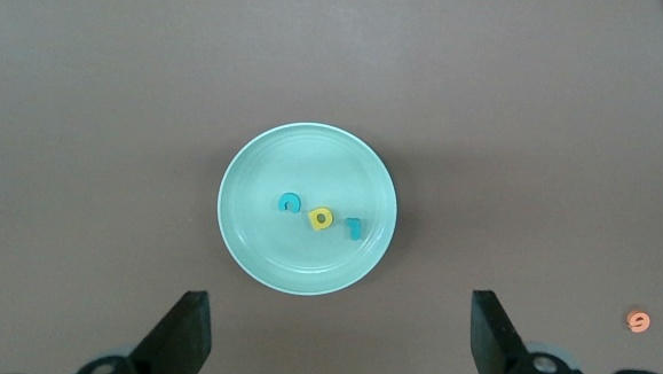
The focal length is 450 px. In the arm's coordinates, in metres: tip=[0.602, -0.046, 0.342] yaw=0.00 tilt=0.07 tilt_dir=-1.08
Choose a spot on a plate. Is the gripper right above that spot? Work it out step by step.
Plate: pixel (316, 162)
Going straight down, the gripper lands at: (350, 143)
Offset right in the picture ≈ -0.040 m
Offset up in the picture ≈ -0.022 m
Picture right, in the arm's axes = (cos(yaw), sin(yaw)) = (cos(0.00), sin(0.00)) = (1.000, 0.000)
Picture up, in the arm's axes = (-sin(yaw), cos(yaw)) = (0.000, 1.000)
Move = offset right · picture right + offset up · picture up = -0.040 · (1.000, 0.000) + (-0.022) · (0.000, 1.000) = (-0.040, -0.022) m
Goal = tip + move = (0.602, -0.046) + (-0.040, -0.022) = (0.562, -0.068) m
Length of the move = √((-0.040)² + (-0.022)²) = 0.046 m
Lined up (within 0.02 m)? 0.046 ≥ 0.02, so no
